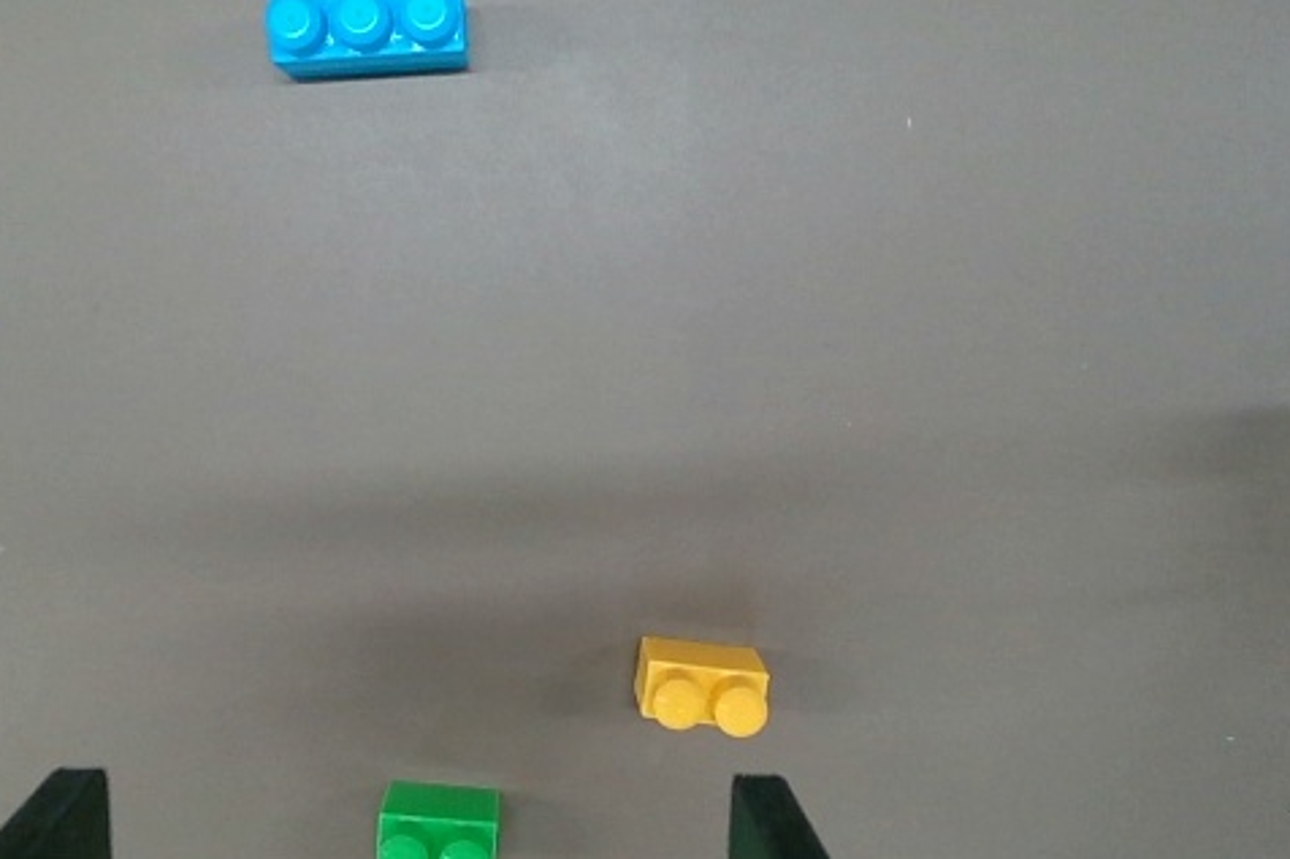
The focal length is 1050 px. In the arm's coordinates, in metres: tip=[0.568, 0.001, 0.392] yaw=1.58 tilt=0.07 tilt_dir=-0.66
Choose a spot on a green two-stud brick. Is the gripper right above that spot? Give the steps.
Green two-stud brick: pixel (437, 827)
Going straight down, the gripper lands at: (504, 410)
Offset right in the picture ~ -0.037 m
Offset up in the picture ~ -0.217 m
Picture right, in the arm's axes = (cos(yaw), sin(yaw)) = (cos(1.58), sin(1.58)) = (-0.009, 1.000)
Picture up, in the arm's axes = (-sin(yaw), cos(yaw)) = (-1.000, -0.009)
Move = offset right * picture right + offset up * picture up = -0.037 * (-0.009, 1.000) + (-0.217) * (-1.000, -0.009) = (0.217, -0.035) m
Target = tip + move = (0.568, 0.001) + (0.217, -0.035) = (0.785, -0.034) m
Length of the move = sqrt(0.217**2 + (-0.035)**2) = 0.220 m
Lined up (within 0.02 m)? 0.220 >= 0.02, so no
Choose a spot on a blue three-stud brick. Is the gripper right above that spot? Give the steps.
Blue three-stud brick: pixel (348, 33)
Going straight down, the gripper lands at: (504, 410)
Offset right in the picture ~ -0.067 m
Offset up in the picture ~ 0.184 m
Picture right, in the arm's axes = (cos(yaw), sin(yaw)) = (cos(1.58), sin(1.58)) = (-0.009, 1.000)
Picture up, in the arm's axes = (-sin(yaw), cos(yaw)) = (-1.000, -0.009)
Move = offset right * picture right + offset up * picture up = -0.067 * (-0.009, 1.000) + 0.184 * (-1.000, -0.009) = (-0.183, -0.069) m
Target = tip + move = (0.568, 0.001) + (-0.183, -0.069) = (0.385, -0.068) m
Length of the move = sqrt((-0.183)**2 + (-0.069)**2) = 0.196 m
Lined up (within 0.02 m)? 0.196 >= 0.02, so no
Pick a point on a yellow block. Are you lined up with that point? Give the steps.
Yellow block: pixel (689, 684)
Going straight down, the gripper lands at: (504, 410)
Offset right in the picture ~ 0.093 m
Offset up in the picture ~ -0.134 m
Picture right, in the arm's axes = (cos(yaw), sin(yaw)) = (cos(1.58), sin(1.58)) = (-0.009, 1.000)
Picture up, in the arm's axes = (-sin(yaw), cos(yaw)) = (-1.000, -0.009)
Move = offset right * picture right + offset up * picture up = 0.093 * (-0.009, 1.000) + (-0.134) * (-1.000, -0.009) = (0.133, 0.094) m
Target = tip + move = (0.568, 0.001) + (0.133, 0.094) = (0.701, 0.095) m
Length of the move = sqrt(0.133**2 + 0.094**2) = 0.163 m
Lined up (within 0.02 m)? 0.163 >= 0.02, so no
